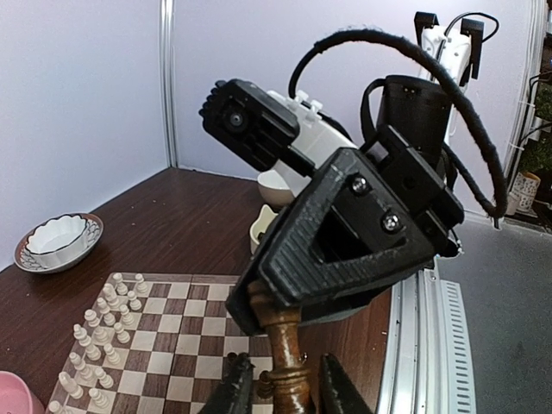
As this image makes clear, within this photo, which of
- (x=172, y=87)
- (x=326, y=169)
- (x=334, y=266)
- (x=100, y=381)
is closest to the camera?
(x=334, y=266)

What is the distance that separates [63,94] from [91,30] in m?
0.18

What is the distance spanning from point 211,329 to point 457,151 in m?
0.69

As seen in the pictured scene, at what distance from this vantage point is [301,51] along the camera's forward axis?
67.2 cm

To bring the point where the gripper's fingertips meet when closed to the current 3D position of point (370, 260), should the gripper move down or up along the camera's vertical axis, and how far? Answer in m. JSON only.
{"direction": "up", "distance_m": 0.037}

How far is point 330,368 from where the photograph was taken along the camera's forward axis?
7.7cm

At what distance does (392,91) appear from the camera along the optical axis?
7.30 inches

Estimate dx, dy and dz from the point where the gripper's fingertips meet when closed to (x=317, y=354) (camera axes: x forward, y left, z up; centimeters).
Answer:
(24.3, -4.1, -12.2)

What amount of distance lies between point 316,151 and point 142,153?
0.80m

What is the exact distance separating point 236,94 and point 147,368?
30.0 cm

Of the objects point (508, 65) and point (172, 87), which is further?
point (172, 87)

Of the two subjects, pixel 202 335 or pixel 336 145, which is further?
pixel 202 335

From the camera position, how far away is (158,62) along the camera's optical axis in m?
0.77

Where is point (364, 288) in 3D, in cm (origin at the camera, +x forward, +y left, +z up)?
(10.0, -2.9, -2.6)

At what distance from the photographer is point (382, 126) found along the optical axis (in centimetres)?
14.0

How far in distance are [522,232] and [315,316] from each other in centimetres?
80.9

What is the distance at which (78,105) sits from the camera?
0.55 meters

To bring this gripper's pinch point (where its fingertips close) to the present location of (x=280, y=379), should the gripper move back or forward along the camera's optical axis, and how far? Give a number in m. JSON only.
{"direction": "back", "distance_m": 0.019}

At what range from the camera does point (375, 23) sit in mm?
578

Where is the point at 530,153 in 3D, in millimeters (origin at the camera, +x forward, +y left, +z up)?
(590, -677, 172)

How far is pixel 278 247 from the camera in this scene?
0.09m

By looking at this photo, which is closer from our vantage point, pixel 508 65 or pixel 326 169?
pixel 326 169

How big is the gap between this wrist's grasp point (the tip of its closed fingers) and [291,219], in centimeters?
5.2

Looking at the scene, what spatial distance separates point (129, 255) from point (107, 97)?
17.71 inches

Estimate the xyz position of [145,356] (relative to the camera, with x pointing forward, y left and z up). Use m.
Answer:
(0.287, 0.163, -0.165)

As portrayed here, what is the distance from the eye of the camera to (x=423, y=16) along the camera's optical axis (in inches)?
11.07

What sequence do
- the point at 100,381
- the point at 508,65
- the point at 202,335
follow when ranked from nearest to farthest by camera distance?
the point at 100,381
the point at 202,335
the point at 508,65
